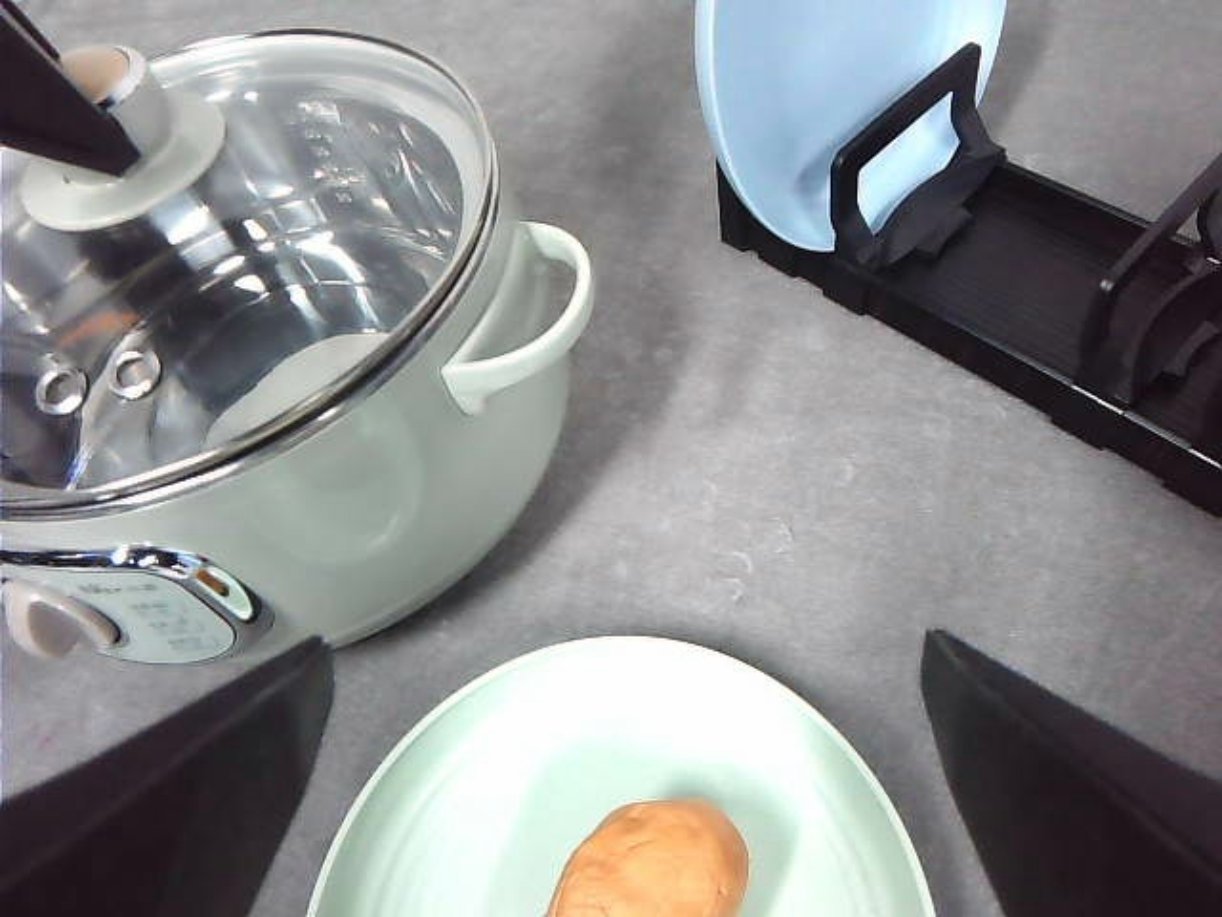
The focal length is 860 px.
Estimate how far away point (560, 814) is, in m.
0.312
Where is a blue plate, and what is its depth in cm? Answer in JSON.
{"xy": [795, 75], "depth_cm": 39.3}
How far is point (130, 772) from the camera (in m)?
0.084
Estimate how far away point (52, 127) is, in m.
0.248
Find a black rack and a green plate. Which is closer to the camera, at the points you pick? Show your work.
Black rack: pixel (1037, 304), depth ≈ 40.6 cm
Green plate: pixel (472, 812), depth ≈ 31.4 cm
Depths: 31.4 < 40.6
Closer: green plate
